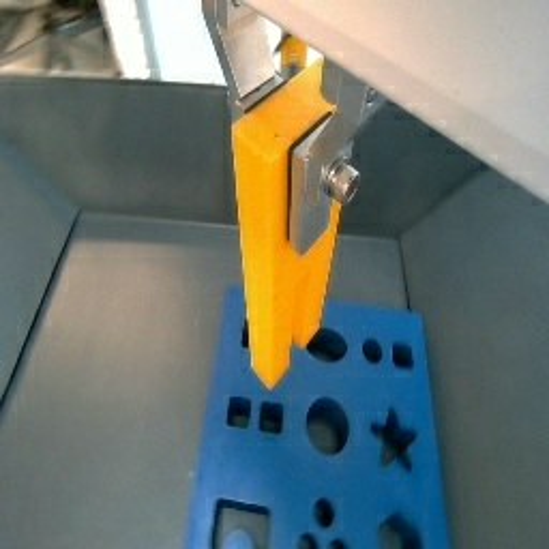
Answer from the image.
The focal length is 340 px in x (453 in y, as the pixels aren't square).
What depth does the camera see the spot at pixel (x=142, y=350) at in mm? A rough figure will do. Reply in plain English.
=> I'd say 411 mm.
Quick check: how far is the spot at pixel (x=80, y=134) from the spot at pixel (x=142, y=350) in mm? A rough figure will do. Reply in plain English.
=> My estimate is 228 mm.
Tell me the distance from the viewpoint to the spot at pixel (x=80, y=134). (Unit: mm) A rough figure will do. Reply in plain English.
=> Approximately 433 mm.
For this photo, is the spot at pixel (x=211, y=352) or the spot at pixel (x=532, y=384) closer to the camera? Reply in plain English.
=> That would be the spot at pixel (x=532, y=384).
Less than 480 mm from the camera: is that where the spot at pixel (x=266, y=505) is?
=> Yes
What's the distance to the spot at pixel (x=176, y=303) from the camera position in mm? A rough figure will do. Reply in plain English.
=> 440 mm from the camera.
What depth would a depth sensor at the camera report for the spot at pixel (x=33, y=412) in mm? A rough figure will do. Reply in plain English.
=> Roughly 374 mm from the viewpoint.
